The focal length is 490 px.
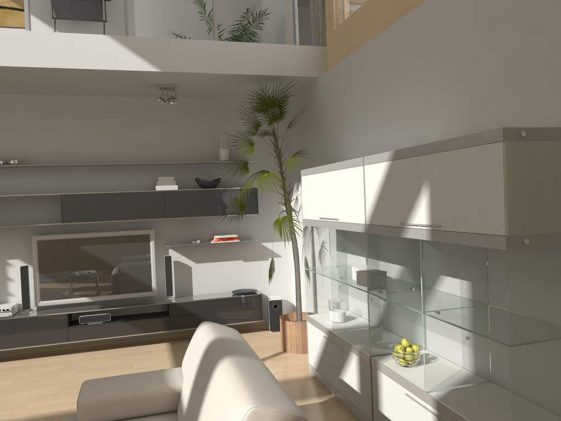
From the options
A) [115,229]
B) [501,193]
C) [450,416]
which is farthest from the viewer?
[115,229]

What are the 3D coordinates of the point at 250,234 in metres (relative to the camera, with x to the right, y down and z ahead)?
(-0.35, 0.28, 5.73)

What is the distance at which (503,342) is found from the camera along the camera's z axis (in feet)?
6.30

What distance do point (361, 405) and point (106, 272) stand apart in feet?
10.4

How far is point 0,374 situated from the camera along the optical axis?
4504mm

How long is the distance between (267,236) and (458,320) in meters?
3.66

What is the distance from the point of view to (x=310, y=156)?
16.7ft

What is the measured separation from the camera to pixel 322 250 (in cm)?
425

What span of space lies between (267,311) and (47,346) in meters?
2.40

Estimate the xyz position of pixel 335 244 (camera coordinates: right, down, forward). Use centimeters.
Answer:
(41, 25, 363)

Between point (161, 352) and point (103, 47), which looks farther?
point (161, 352)

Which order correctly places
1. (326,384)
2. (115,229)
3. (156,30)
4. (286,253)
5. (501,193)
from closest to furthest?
(501,193) < (326,384) < (115,229) < (286,253) < (156,30)

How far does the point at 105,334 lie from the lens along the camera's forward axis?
500 centimetres

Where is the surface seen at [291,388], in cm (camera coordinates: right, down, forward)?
(9, 142, 388)

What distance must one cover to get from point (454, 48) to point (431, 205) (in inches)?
40.0

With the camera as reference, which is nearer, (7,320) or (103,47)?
(103,47)

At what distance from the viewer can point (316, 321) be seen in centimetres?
398

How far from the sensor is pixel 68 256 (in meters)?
5.09

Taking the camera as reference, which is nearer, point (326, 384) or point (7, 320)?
point (326, 384)

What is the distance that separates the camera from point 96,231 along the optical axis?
17.2ft

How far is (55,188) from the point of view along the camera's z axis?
16.8ft

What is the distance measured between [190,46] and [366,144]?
1881mm

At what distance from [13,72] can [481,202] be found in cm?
399
